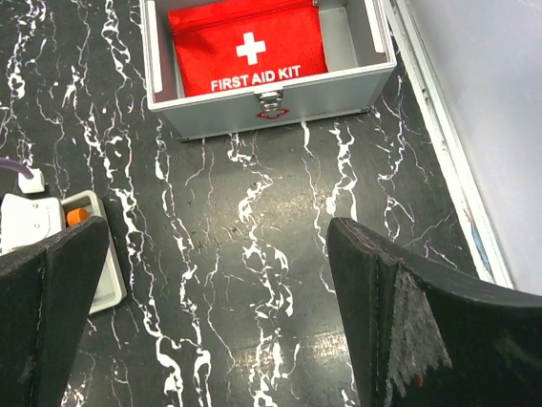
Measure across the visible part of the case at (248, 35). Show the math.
True size ≈ 25.2 cm
Opposite edges: (143, 46), (386, 22)
Apparent size = √((386 − 143)² + (46 − 22)²) = 244 px
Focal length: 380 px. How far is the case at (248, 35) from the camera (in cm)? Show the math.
Distance = focal length × true size / apparent size = 380 × 25.2 / 244 = 39.2 cm
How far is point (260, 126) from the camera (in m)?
0.482
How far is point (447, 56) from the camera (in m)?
0.466
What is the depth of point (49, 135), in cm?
53.0
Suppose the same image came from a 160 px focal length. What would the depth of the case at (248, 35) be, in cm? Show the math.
Distance = focal length × true size / apparent size = 160 × 25.2 / 244 = 16.5 cm
